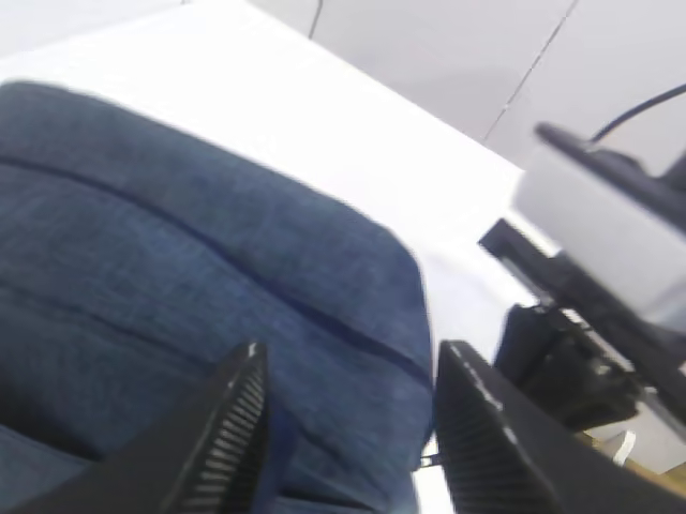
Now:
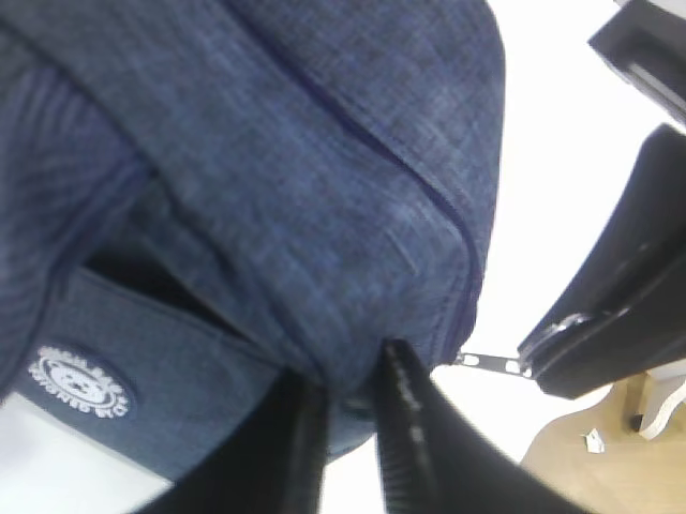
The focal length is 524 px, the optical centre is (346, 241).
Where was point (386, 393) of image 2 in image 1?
on the gripper
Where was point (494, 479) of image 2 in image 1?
on the gripper
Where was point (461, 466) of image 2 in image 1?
on the gripper
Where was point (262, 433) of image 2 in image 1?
on the gripper
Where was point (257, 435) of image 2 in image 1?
on the gripper
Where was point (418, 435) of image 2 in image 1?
on the gripper
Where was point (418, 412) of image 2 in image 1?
on the gripper
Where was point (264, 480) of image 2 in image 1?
on the gripper
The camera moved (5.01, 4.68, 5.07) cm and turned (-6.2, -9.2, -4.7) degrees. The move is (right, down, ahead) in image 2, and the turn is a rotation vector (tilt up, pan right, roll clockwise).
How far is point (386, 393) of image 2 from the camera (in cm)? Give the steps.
Match in image 1: it moves with the camera, so can't triangulate
Depth ≈ 9.8 cm
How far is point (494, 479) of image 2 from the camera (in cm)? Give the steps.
Match in image 1: it moves with the camera, so can't triangulate
Depth ≈ 6.7 cm
